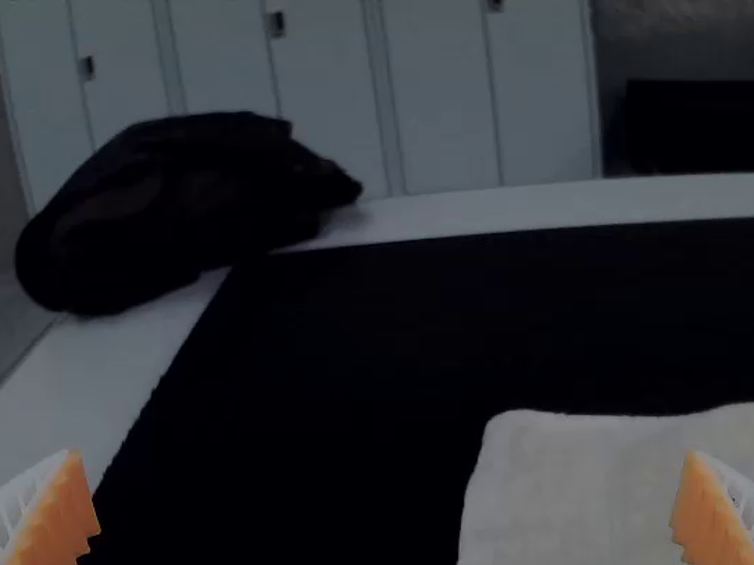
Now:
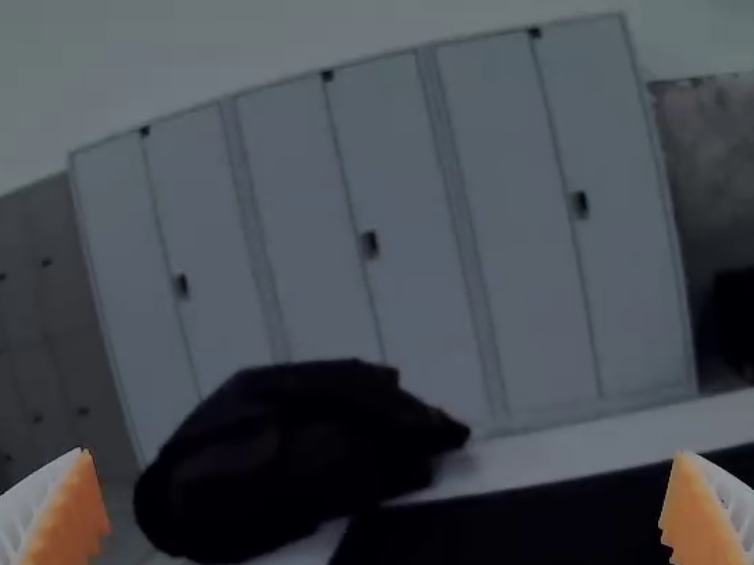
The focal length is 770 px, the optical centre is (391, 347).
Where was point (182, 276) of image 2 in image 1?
[89, 58]
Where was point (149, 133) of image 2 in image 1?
out of view
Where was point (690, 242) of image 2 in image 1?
[605, 46]
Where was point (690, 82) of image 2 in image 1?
out of view
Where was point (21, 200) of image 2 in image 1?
out of view
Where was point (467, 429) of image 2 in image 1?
[359, 185]
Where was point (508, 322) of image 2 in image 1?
[411, 104]
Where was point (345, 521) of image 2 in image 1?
[227, 269]
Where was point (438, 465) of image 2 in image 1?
[326, 219]
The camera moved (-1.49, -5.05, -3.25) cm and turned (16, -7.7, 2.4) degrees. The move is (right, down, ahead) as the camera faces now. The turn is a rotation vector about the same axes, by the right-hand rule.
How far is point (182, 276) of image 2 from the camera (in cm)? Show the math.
Same point in image 1: (89, 58)
Lens distortion: too large to triangulate
Estimated depth ≈ 376.3 cm
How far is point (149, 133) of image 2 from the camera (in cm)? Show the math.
Same point in image 1: out of view, so can't triangulate
Estimated depth ≈ 361.8 cm
